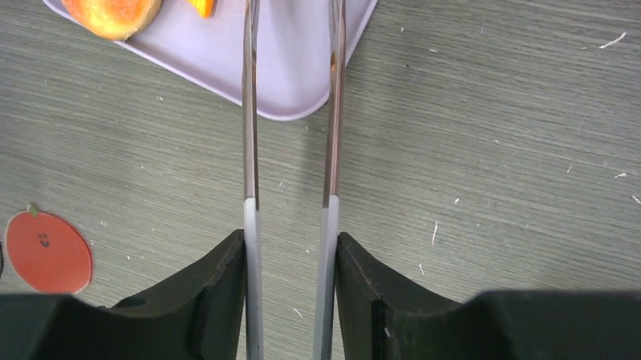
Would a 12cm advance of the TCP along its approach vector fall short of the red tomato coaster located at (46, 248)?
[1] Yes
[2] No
2

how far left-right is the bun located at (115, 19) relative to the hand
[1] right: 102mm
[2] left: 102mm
2

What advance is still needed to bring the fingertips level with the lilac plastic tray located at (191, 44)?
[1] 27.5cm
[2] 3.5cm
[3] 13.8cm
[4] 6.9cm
3

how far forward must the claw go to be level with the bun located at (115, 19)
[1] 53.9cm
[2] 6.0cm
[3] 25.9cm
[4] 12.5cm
4

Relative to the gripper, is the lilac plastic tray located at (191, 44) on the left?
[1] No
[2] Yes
2

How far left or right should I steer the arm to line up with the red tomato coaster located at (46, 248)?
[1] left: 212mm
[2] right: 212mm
1

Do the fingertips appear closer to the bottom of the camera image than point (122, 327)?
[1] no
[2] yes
1

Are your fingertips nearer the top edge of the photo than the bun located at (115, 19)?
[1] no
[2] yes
1

